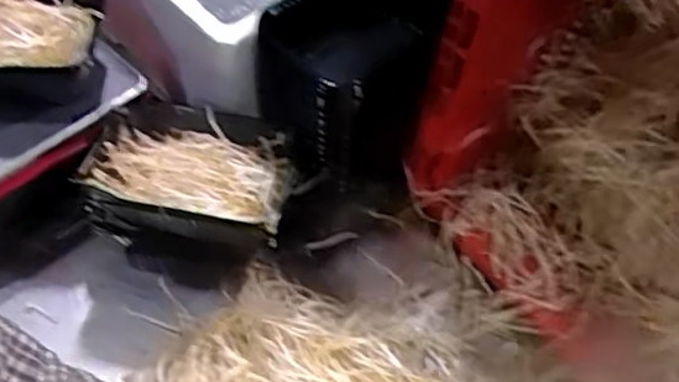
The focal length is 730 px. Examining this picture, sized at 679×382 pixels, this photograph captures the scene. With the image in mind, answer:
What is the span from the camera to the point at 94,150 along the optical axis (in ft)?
2.178

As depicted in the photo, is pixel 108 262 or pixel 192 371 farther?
pixel 108 262

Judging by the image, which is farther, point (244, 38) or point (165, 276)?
point (165, 276)

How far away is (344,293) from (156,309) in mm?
182

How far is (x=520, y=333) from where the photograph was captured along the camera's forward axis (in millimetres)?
698

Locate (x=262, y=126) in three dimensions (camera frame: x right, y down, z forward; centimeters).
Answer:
(-7.1, -6.0, 67.8)

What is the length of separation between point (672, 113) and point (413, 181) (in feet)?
0.834

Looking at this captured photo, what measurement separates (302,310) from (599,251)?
0.296 m

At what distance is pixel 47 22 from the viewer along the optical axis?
0.704 meters

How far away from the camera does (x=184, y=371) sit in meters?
0.613

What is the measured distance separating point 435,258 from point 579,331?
15.2 cm

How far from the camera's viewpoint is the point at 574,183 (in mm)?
717

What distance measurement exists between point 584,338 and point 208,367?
0.344 metres

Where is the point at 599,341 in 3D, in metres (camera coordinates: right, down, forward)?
(0.239, 0.139, 0.672)

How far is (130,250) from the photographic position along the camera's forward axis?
0.744 metres

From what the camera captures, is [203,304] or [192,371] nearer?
[192,371]

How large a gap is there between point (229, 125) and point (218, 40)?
79 millimetres

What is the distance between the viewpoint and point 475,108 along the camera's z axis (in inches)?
27.86

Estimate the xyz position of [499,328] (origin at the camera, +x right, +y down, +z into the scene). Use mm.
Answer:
(153, 132, 703)

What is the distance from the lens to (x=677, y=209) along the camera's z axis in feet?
2.213

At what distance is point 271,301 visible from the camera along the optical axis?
680mm
